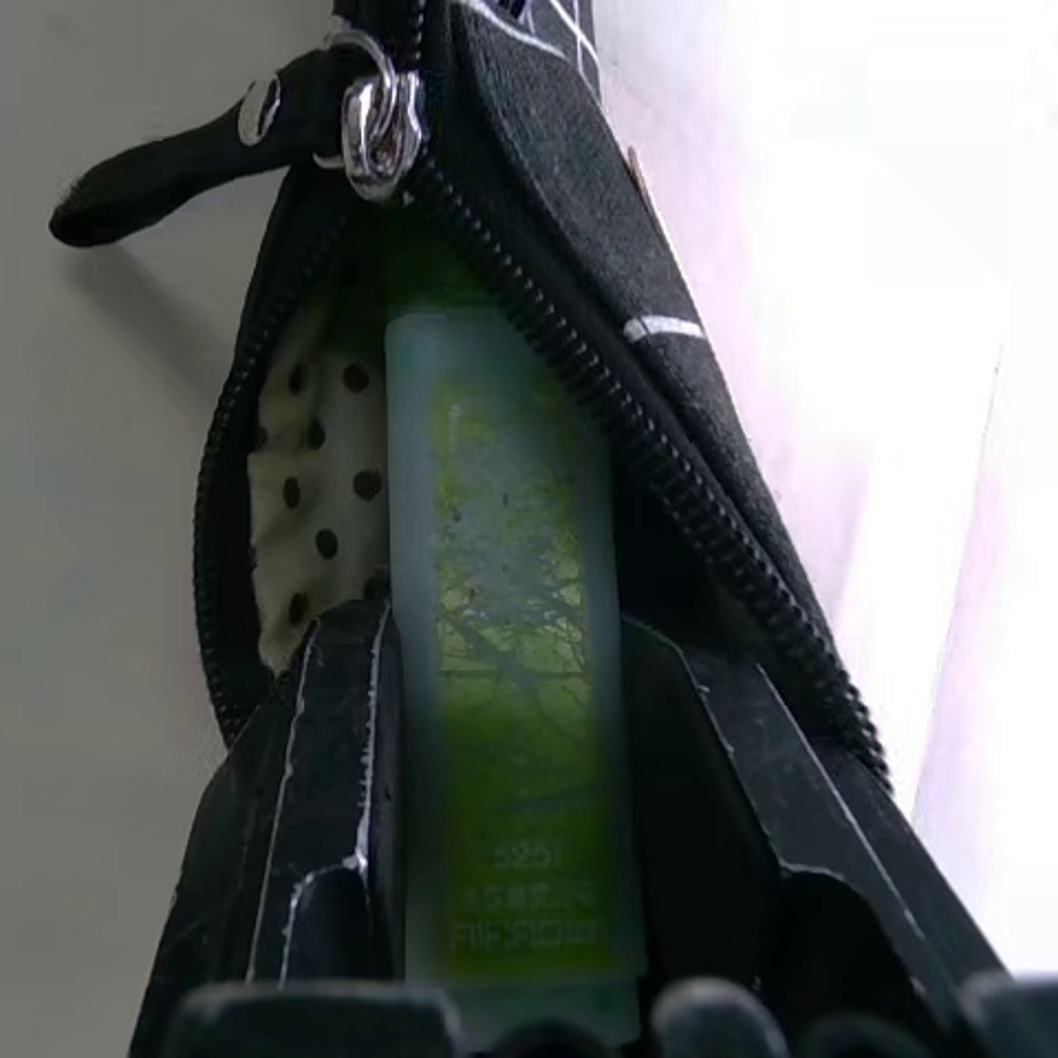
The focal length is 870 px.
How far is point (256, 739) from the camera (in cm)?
6.8
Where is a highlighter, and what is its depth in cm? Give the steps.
Position in the image: (510, 664)
Opposite edges: (404, 669), (620, 661)
Size in pixels = sqrt((620 - 404)^2 + (669 - 661)^2) = 216 px
Actual size ≈ 2.1 cm
Depth = focal length * actual size / size in pixels = 870 * 2.1 / 216 = 8.5 cm
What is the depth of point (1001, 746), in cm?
32.6
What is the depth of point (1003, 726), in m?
0.33
